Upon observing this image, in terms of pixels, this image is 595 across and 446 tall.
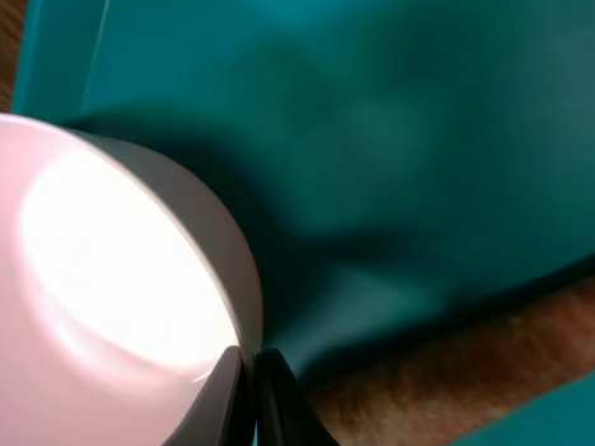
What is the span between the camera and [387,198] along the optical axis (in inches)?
4.48

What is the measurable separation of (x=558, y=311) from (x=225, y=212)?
8.6 centimetres

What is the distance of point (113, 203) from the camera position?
0.125 metres

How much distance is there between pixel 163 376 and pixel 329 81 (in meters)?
0.107

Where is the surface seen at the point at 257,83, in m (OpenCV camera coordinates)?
(-0.011, -0.039, 0.117)

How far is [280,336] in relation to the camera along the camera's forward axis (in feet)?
0.447

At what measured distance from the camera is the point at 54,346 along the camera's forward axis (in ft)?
0.452

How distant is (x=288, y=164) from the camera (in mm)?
120

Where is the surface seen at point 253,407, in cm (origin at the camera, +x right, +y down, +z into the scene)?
(-0.9, 3.7, 8.2)

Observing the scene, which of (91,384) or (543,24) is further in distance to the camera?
(91,384)

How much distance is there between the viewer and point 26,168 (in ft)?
0.395

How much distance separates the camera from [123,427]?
0.130m

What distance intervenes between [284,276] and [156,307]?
44mm

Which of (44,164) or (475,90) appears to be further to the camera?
(44,164)

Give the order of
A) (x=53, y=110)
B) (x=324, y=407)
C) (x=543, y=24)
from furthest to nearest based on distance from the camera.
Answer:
1. (x=53, y=110)
2. (x=324, y=407)
3. (x=543, y=24)

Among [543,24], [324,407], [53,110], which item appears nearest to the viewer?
[543,24]

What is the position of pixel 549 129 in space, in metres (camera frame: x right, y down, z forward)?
(0.056, -0.021, 0.098)

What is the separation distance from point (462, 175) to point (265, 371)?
6.7 cm

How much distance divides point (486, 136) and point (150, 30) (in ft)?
0.327

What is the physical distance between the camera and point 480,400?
9.7 centimetres

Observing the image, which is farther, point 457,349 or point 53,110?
point 53,110

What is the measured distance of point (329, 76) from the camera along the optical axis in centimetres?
11.0

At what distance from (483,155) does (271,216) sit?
2.28 inches
